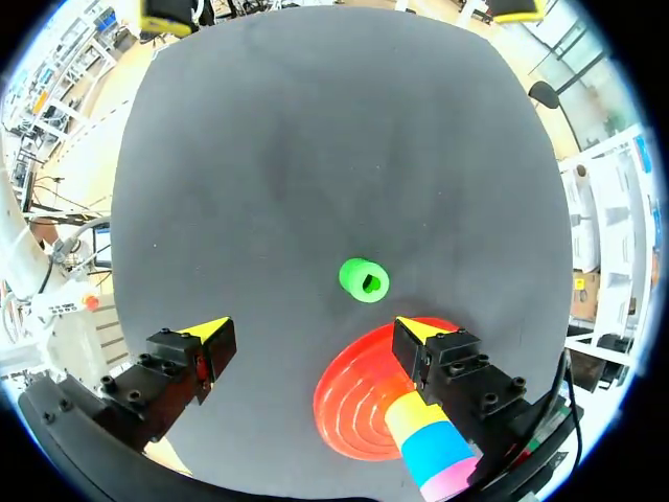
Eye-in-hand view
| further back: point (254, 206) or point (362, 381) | point (254, 206) |
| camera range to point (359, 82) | 0.186 m |
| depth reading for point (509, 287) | 0.170 m |
